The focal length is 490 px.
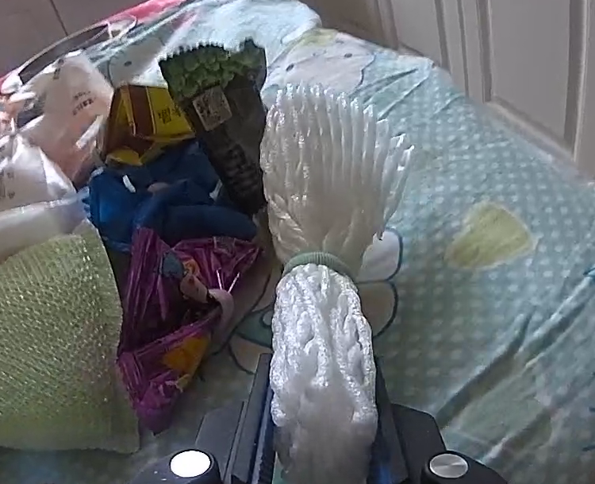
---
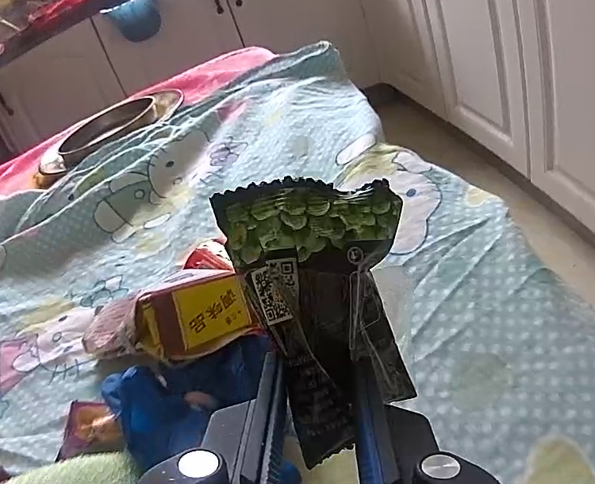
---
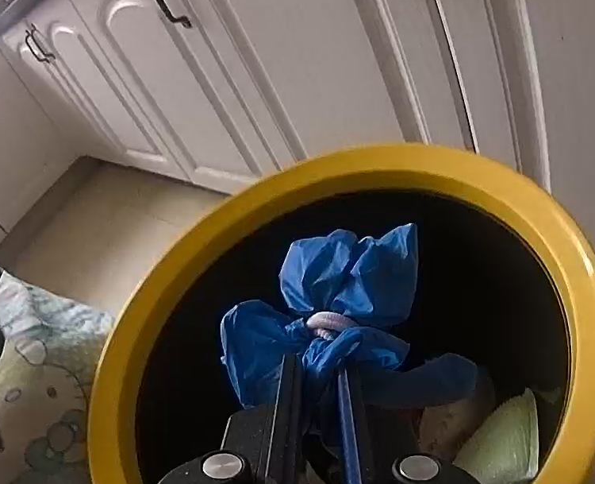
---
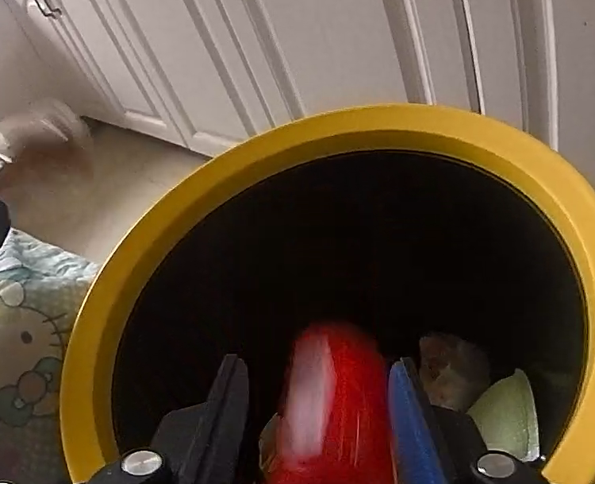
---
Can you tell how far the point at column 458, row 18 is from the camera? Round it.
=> About 0.44 meters
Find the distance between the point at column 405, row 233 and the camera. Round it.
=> About 0.32 meters
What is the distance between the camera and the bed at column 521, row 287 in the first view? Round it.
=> About 0.15 meters
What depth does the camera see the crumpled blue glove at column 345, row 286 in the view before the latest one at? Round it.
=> About 0.14 meters
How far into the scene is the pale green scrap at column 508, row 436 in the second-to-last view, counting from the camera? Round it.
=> About 0.27 meters
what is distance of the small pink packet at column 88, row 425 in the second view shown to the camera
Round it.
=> About 0.19 meters
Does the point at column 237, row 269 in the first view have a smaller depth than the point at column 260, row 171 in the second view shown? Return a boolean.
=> True
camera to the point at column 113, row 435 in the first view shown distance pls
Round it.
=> About 0.14 meters
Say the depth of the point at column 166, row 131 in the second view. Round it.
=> About 0.48 meters
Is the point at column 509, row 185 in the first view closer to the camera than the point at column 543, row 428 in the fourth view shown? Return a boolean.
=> True
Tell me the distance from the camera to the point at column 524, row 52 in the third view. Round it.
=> About 0.40 meters
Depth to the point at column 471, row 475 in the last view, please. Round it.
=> About 0.07 meters
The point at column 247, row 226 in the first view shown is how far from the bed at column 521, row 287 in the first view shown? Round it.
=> About 0.11 meters
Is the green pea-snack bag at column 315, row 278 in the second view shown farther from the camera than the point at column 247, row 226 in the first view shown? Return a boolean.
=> False
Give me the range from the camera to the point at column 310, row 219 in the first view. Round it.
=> About 0.14 meters
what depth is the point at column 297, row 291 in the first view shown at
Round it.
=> About 0.12 meters
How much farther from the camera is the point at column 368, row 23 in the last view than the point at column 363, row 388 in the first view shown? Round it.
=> 0.43 meters
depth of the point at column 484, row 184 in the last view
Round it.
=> About 0.25 meters
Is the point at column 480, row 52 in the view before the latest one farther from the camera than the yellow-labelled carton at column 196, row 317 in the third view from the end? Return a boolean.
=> True
